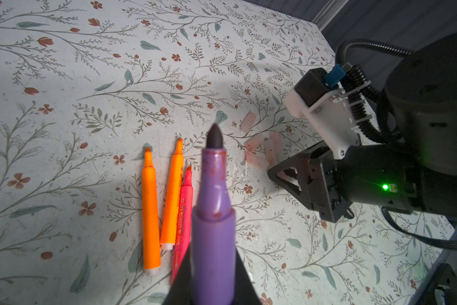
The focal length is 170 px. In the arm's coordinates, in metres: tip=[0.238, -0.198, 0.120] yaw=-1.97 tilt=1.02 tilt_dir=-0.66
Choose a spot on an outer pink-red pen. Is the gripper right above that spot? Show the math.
Outer pink-red pen: pixel (183, 233)
Spot straight below the gripper: (174, 249)
Error right in the picture ≈ 0.008 m
Error up in the picture ≈ 0.014 m
Picture right, in the arm's axes = (cos(yaw), sin(yaw)) = (cos(-1.97), sin(-1.97)) = (-0.389, -0.921)
Picture up, in the arm's axes = (-sin(yaw), cos(yaw)) = (0.921, -0.389)
Move = error right · picture right + error up · picture up = 0.008 · (-0.389, -0.921) + 0.014 · (0.921, -0.389) = (0.010, -0.013) m
Target = tip + move = (0.238, -0.198) + (0.010, -0.013) = (0.248, -0.211) m
Length of the move = √(0.010² + (-0.013)²) = 0.016 m
Lined up (within 0.02 m)? 0.016 < 0.02, so yes
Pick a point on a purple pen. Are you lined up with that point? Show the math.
Purple pen: pixel (219, 273)
Spot straight below the gripper: (174, 249)
Error right in the picture ≈ -0.015 m (as if seen from straight overhead; perspective puts the point's pixel right of the landing spot)
Error up in the picture ≈ -0.006 m
Picture right, in the arm's axes = (cos(yaw), sin(yaw)) = (cos(-1.97), sin(-1.97)) = (-0.389, -0.921)
Picture up, in the arm's axes = (-sin(yaw), cos(yaw)) = (0.921, -0.389)
Move = error right · picture right + error up · picture up = -0.015 · (-0.389, -0.921) + (-0.006) · (0.921, -0.389) = (0.000, 0.016) m
Target = tip + move = (0.238, -0.198) + (0.000, 0.016) = (0.238, -0.182) m
Length of the move = √(0.000² + 0.016²) = 0.016 m
Lined up (within 0.02 m)? 0.016 < 0.02, so yes
